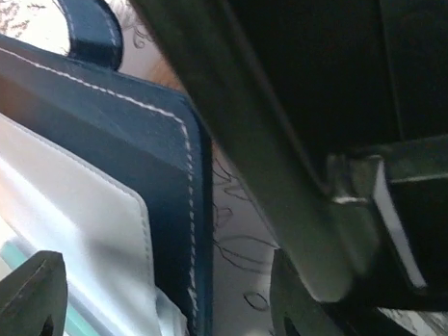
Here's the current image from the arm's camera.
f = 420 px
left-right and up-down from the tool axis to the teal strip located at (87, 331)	Left: 0.02 m / down: 0.04 m.
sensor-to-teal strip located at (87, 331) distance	0.12 m.
